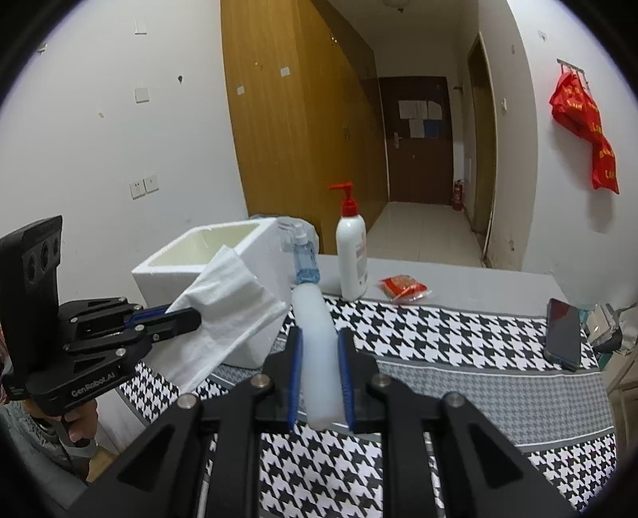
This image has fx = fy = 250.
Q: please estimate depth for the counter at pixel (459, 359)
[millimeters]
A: about 278 mm
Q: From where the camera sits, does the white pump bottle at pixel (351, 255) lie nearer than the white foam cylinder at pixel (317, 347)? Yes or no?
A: no
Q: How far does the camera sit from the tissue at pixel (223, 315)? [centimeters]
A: about 17.0 cm
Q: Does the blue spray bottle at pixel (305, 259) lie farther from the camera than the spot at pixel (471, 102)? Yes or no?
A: no
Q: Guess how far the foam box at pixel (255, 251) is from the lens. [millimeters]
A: about 304 mm
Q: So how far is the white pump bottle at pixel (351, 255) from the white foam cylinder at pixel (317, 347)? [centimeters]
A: about 28.3 cm
